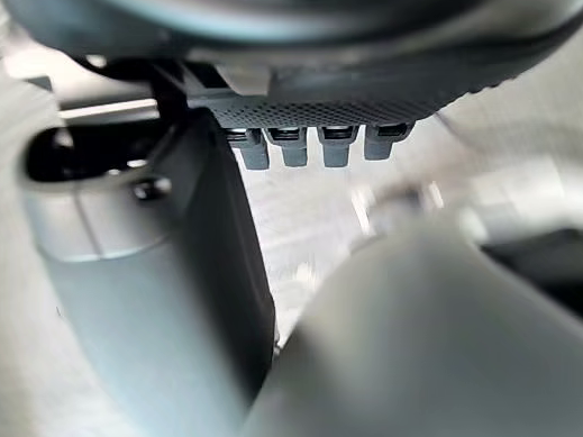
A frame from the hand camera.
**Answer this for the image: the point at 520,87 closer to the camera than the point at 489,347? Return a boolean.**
False

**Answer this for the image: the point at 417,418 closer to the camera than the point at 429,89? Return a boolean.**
False

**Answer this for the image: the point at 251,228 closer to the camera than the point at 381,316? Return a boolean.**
True

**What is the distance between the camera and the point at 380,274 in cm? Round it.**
In camera coordinates, the point at 380,274 has a depth of 16 centimetres.

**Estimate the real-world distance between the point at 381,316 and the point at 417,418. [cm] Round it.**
Going straight from the point at 381,316 to the point at 417,418 covers 4 centimetres.

